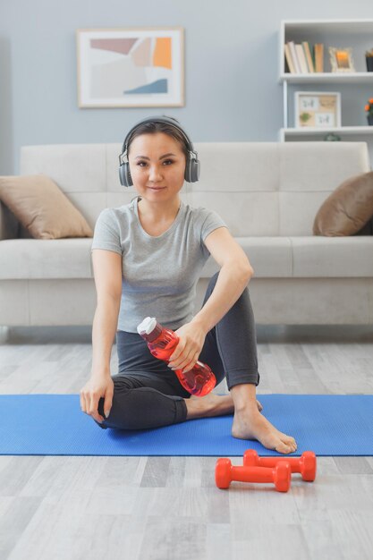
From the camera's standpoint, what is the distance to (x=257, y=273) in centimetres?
310

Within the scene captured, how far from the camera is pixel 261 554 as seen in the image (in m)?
1.14

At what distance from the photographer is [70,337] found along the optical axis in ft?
11.1

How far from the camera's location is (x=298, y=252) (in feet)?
10.2

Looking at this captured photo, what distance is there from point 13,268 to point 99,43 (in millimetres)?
2697

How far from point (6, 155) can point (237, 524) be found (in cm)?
449

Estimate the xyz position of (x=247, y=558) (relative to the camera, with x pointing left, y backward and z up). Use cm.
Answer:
(-9, -112, -41)

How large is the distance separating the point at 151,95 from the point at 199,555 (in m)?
4.52

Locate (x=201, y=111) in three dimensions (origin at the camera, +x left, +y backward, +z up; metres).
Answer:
(-0.11, -5.30, 1.18)

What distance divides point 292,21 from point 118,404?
12.9ft

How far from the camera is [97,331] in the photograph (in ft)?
5.62

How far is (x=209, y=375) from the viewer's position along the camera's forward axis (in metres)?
1.80

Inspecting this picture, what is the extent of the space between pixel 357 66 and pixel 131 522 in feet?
15.0

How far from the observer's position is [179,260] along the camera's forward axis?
1.87 metres

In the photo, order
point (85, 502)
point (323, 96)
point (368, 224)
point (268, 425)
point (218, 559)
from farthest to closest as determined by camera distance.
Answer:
point (323, 96)
point (368, 224)
point (268, 425)
point (85, 502)
point (218, 559)

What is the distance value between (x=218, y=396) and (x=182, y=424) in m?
0.14

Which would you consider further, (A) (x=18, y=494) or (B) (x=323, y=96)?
(B) (x=323, y=96)

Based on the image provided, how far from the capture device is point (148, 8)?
17.3 feet

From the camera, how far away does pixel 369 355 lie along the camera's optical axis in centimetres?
287

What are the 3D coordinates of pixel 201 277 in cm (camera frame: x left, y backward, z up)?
(-6, -314, 1)

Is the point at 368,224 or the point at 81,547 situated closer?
the point at 81,547

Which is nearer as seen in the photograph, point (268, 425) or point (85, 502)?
point (85, 502)

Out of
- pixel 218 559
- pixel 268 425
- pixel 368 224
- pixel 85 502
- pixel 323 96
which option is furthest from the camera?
pixel 323 96
